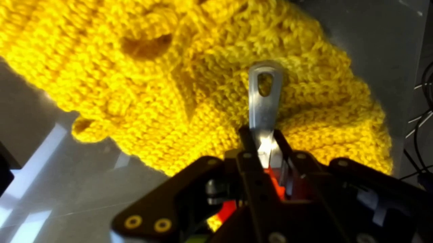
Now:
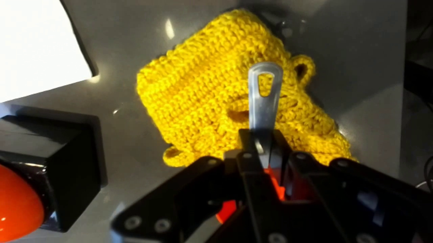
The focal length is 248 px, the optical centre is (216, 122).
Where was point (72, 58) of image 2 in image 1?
out of view
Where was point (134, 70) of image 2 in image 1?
out of view
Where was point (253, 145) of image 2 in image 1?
on the gripper
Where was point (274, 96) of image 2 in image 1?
moved
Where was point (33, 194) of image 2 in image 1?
out of view
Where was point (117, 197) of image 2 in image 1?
[50, 183]
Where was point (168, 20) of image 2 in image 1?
out of view
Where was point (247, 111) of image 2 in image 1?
[167, 38]
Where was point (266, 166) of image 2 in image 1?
moved
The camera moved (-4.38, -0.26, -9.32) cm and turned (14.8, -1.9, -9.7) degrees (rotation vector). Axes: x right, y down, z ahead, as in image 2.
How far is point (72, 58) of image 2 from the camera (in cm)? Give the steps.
In image 1: out of view, so can't triangulate
Depth ≈ 25.6 cm
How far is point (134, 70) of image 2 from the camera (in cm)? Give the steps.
In image 1: out of view, so can't triangulate
Depth ≈ 25.6 cm
